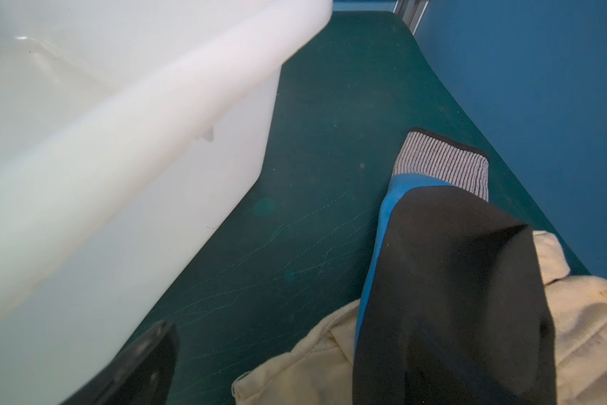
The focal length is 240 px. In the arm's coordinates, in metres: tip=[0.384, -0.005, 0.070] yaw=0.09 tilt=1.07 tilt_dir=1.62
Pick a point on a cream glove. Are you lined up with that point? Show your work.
Cream glove: at (294, 380)
Where the gripper would land if lowered vertically: (280, 351)
Gap right in the picture ≈ 0.009 m
Gap up in the picture ≈ -0.013 m
Picture right, in the arm's axes = (cos(yaw), sin(yaw)) = (cos(0.09), sin(0.09)) = (0.996, 0.090)
Picture up, in the arm's axes = (-sin(yaw), cos(yaw)) = (-0.090, 0.996)
Move = gap right × picture right + gap up × picture up = 0.009 × (0.996, 0.090) + (-0.013) × (-0.090, 0.996) = (0.010, -0.012) m
Goal = tip + move = (0.384, -0.005) + (0.010, -0.012) = (0.394, -0.017) m
Length of the move = √(0.010² + (-0.012)²) = 0.016 m
Lined up (within 0.02 m)? 0.016 < 0.02, so yes
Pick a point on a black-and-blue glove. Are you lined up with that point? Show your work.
Black-and-blue glove: at (461, 258)
Where the gripper would land if lowered vertically: (280, 351)
Gap right in the picture ≈ 0.116 m
Gap up in the picture ≈ 0.049 m
Picture right, in the arm's axes = (cos(yaw), sin(yaw)) = (cos(0.09), sin(0.09)) = (0.996, 0.090)
Picture up, in the arm's axes = (-sin(yaw), cos(yaw)) = (-0.090, 0.996)
Move = gap right × picture right + gap up × picture up = 0.116 × (0.996, 0.090) + 0.049 × (-0.090, 0.996) = (0.111, 0.059) m
Goal = tip + move = (0.384, -0.005) + (0.111, 0.059) = (0.495, 0.054) m
Length of the move = √(0.111² + 0.059²) = 0.126 m
Lined up (within 0.02 m)? 0.126 ≥ 0.02, so no
